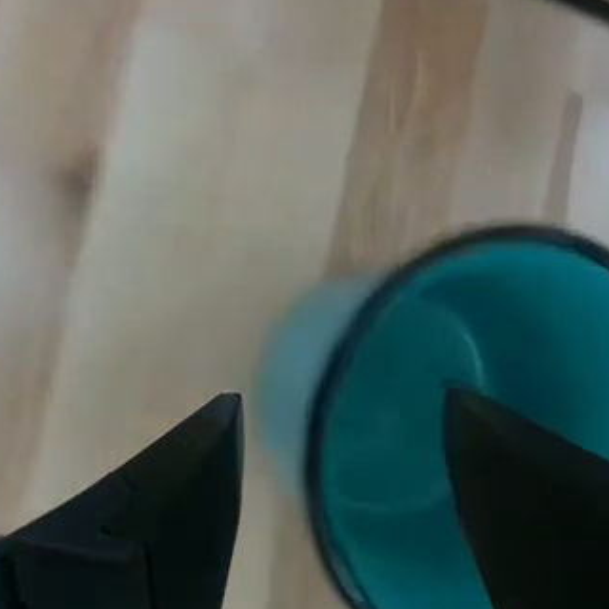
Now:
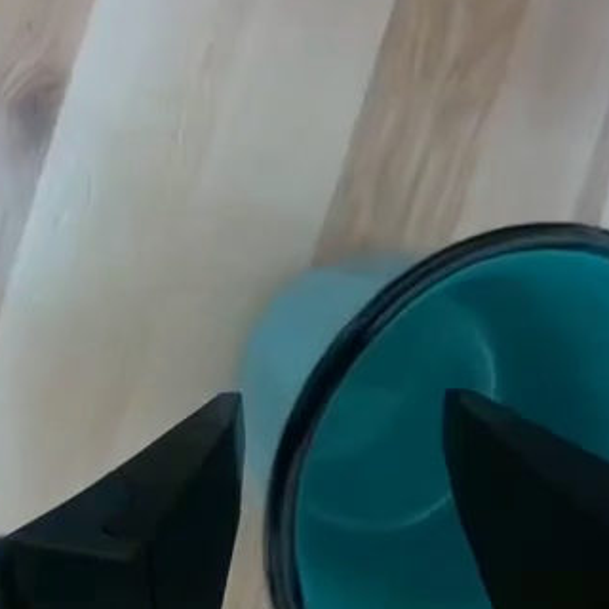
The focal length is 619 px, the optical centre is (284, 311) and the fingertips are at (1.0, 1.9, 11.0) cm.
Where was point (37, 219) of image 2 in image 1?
[84, 272]
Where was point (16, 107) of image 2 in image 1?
[62, 182]
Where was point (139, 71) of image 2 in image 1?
[161, 142]
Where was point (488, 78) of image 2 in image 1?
[453, 122]
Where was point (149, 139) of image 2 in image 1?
[173, 197]
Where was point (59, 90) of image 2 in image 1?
[96, 164]
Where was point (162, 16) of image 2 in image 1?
[177, 95]
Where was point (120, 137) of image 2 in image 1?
[150, 198]
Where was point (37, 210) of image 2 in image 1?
[83, 264]
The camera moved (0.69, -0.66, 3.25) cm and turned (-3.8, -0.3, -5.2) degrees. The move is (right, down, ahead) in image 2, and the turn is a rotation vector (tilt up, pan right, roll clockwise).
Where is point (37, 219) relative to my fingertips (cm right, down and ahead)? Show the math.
Match in image 1: (84, 272)
Lens distortion: small
With the camera's turn undone = (84, 272) rotated by (3.8, 0.3, 5.2) degrees = (92, 213)
Shift in x = 92 - 37 = 55 px
Pixels from centre = 92 - 284 = -192 px
Depth = (focal length * move right - pixels from centre * move ahead) / shift = (619 * 0.69 - (-192) * 3.25) / 55 = (427.11 - (-624)) / 55 = 1051.11 / 55 = 19.1 cm
Right of the camera = (x - centre x) * depth / focal length = (37 - 284) * 19.1 / 619 = -7.6 cm
Down from the camera = (y - centre y) * depth / focal length = (219 - 311) * 19.1 / 619 = -2.8 cm
From the fingertips = (right, down, depth) - fingertips = (-7.6, -2.8, 19.1) - (1.0, 1.9, 11.0) = (-8.6, -4.7, 8.1) cm
Between the fingers? no
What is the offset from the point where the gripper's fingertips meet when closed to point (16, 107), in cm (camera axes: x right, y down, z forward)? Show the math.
Match in image 1: (62, 182)
Lens distortion: small
With the camera's turn undone = (62, 182) rotated by (3.8, 0.3, 5.2) degrees = (77, 119)
Shift in x = 77 - 16 = 61 px
Pixels from centre = 77 - 284 = -207 px
Depth = (focal length * move right - pixels from centre * move ahead) / shift = (619 * 0.69 - (-207) * 3.25) / 61 = (427.11 - (-672.75)) / 61 = 1099.86 / 61 = 18.0 cm
Right of the camera = (x - centre x) * depth / focal length = (16 - 284) * 18.0 / 619 = -7.8 cm
Down from the camera = (y - centre y) * depth / focal length = (107 - 311) * 18.0 / 619 = -5.9 cm
From the fingertips = (right, down, depth) - fingertips = (-7.8, -5.9, 18.0) - (1.0, 1.9, 11.0) = (-8.8, -7.8, 7.0) cm
Between the fingers? no
